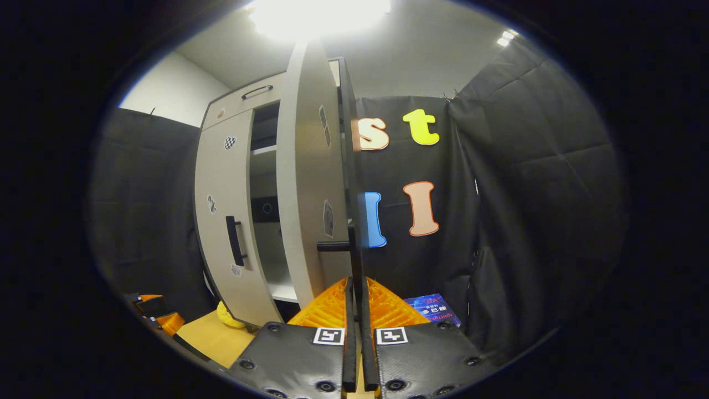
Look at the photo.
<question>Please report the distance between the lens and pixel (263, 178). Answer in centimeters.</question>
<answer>~68.3 centimeters</answer>
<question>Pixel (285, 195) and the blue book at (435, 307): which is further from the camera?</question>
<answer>The blue book at (435, 307)</answer>
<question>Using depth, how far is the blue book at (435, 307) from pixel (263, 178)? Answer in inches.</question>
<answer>~36.9 inches</answer>
